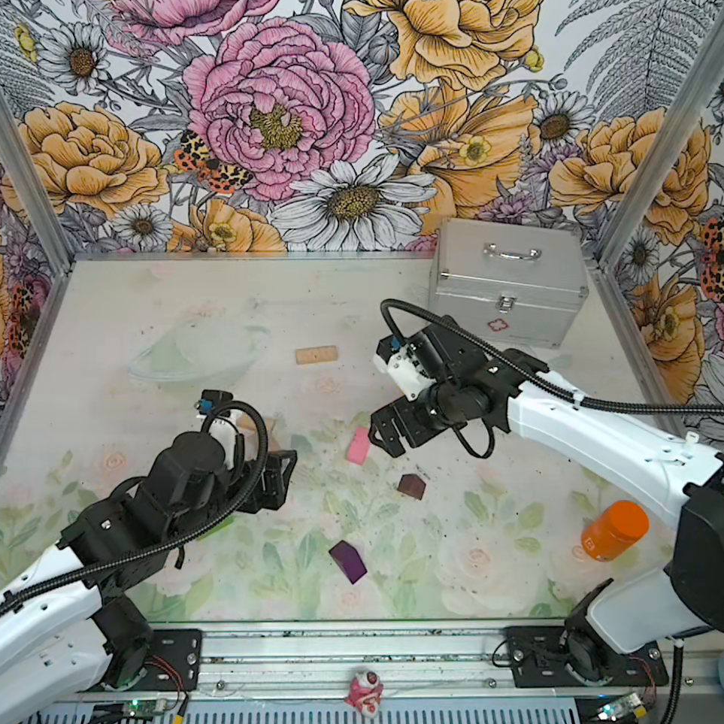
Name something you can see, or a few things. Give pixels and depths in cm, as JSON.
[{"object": "purple wood block", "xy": [347, 558], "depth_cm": 83.3}, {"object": "dark brown wood block", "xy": [410, 483], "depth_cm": 89.5}]
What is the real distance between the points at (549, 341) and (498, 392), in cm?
54.9
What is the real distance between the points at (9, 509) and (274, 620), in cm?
44.6
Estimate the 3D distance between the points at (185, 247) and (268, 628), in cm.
77.9
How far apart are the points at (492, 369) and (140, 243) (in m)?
0.887
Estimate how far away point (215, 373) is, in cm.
104.6
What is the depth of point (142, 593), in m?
0.807
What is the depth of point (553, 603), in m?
0.803
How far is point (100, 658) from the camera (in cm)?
62.0
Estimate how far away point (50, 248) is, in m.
1.227
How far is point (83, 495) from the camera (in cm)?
90.0
